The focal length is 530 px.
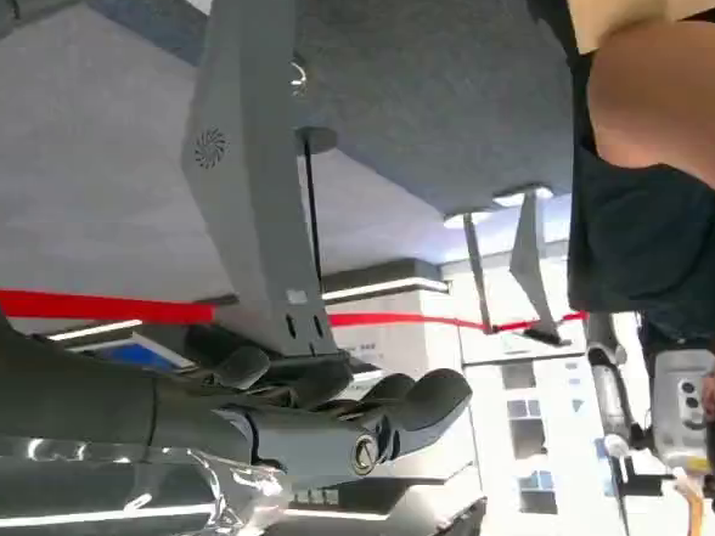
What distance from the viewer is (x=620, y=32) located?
0.467 metres

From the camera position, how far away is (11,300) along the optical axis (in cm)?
86.4

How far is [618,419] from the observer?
181.1 cm

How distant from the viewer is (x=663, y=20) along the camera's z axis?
0.456 metres
